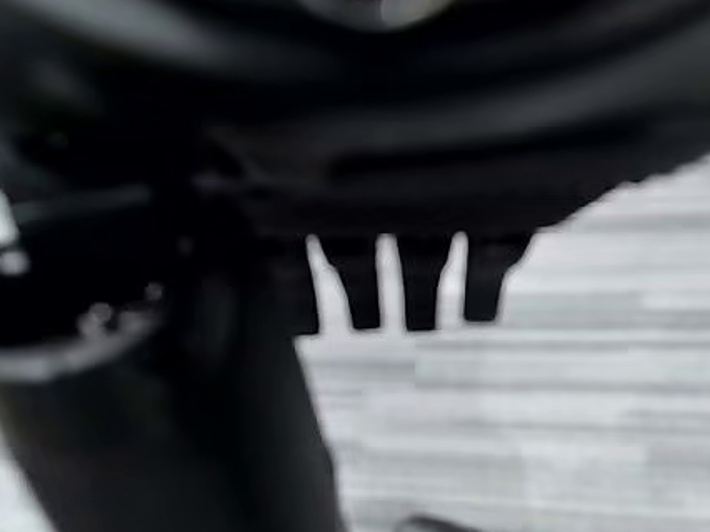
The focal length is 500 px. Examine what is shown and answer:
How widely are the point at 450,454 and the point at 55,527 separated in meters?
0.571

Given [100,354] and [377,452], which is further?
[377,452]

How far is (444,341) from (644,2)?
59.9 centimetres

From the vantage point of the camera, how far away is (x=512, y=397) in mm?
580

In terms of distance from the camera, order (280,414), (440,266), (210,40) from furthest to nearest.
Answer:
(440,266) → (280,414) → (210,40)

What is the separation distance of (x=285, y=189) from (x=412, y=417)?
0.587m

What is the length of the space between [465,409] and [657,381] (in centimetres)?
22.8

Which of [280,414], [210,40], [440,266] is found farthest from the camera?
[440,266]

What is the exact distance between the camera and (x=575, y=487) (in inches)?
20.78

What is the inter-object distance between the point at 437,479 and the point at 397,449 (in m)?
0.062

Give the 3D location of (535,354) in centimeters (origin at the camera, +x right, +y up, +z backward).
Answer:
(22.3, -10.8, -59.1)

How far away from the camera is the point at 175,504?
0.061m

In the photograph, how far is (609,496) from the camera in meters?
0.516

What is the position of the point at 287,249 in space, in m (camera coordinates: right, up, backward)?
(-0.017, 0.004, -0.135)

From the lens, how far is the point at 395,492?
58.7cm

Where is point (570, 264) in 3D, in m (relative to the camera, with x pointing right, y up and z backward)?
(0.275, 0.003, -0.619)

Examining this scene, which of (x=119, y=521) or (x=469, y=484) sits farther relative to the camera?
(x=469, y=484)

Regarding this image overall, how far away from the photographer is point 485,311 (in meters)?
0.166

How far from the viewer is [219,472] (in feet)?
0.205

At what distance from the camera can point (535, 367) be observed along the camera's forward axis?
58.5 centimetres

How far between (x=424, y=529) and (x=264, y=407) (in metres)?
0.526

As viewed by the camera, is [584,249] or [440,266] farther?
[584,249]

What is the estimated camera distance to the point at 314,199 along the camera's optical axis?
66 mm
